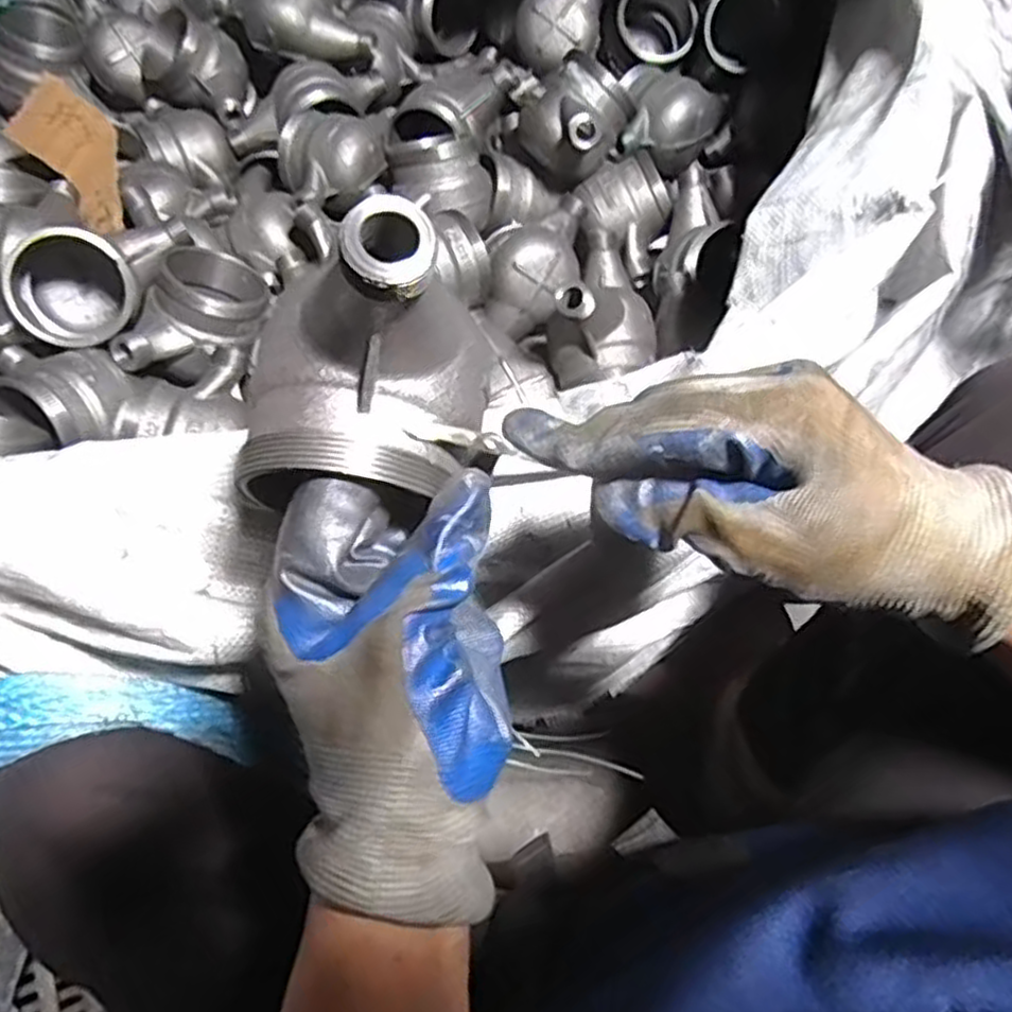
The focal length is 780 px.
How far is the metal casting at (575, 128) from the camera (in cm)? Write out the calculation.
Edge pixels: (616, 78), (531, 164)
Real size ≈ 10.1 cm
Size in the image = √((616 - 531)² + (164 - 78)²) = 121 px
Depth = focal length × real size / size in the image = 780 × 10.1 / 121 = 65.1 cm
